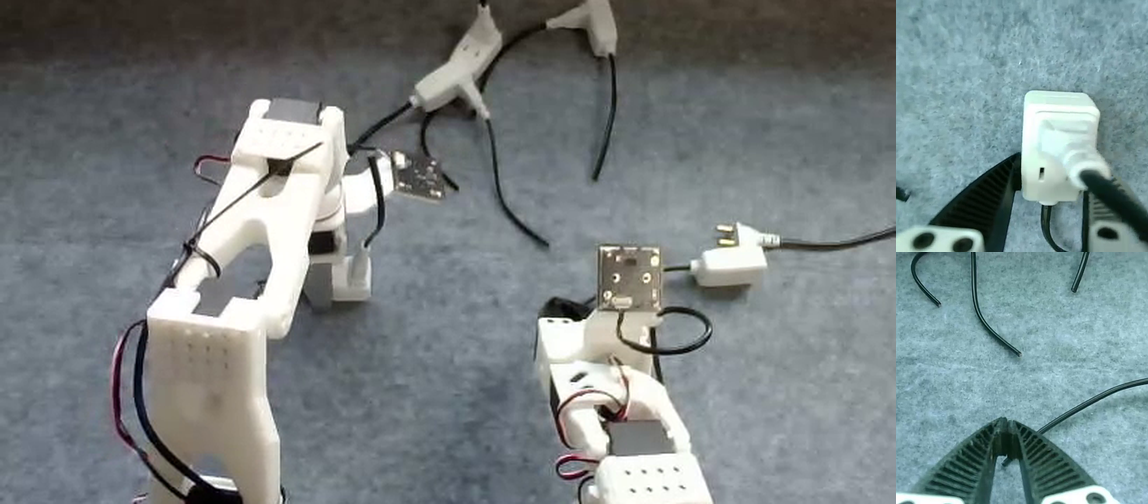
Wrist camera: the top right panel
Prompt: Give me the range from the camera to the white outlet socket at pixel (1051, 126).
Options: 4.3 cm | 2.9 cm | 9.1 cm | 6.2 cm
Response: 9.1 cm

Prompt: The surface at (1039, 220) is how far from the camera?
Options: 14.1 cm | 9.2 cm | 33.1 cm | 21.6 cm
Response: 14.1 cm

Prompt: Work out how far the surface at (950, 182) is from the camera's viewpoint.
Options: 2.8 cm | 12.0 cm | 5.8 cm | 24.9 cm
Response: 12.0 cm

